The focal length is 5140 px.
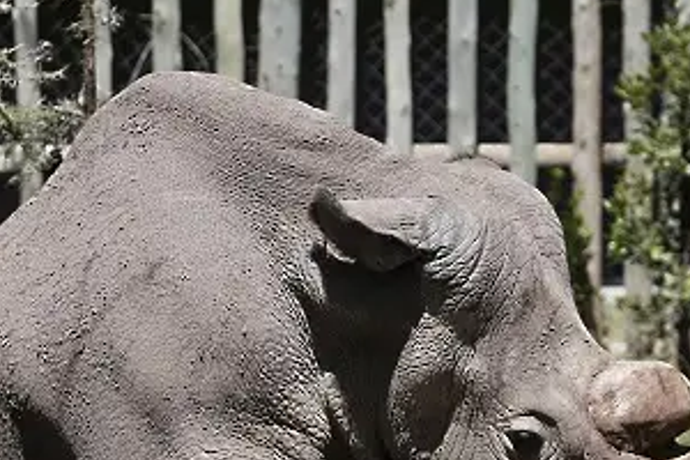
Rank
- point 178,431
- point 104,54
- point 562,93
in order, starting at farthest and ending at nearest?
point 562,93 > point 104,54 > point 178,431

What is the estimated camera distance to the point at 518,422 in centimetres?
1223

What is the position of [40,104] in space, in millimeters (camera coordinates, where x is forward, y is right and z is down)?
(19802, -1174, -483)

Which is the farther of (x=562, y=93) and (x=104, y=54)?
(x=562, y=93)

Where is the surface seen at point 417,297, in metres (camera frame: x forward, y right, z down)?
(12.37, 0.17, 0.16)

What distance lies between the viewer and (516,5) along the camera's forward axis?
26084mm

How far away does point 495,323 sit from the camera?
486 inches

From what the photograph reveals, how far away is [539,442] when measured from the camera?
40.1 feet

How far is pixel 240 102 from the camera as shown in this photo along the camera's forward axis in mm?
13052

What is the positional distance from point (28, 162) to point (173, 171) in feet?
23.9

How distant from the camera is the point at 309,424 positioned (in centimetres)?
1239

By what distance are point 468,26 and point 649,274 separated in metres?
1.55

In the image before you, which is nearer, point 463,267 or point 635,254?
point 463,267

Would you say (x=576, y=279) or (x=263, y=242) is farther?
(x=576, y=279)

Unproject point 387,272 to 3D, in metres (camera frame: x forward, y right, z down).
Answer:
(12.39, 0.10, 0.10)

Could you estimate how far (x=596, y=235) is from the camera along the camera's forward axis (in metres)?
26.0

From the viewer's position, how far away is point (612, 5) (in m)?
28.7

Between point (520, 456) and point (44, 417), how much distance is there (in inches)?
48.6

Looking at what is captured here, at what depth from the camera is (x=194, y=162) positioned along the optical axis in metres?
12.9

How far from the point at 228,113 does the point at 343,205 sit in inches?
34.9

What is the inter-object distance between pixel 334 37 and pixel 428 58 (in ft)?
19.3

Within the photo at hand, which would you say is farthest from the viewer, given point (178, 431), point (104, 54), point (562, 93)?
point (562, 93)

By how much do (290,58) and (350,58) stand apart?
379 millimetres
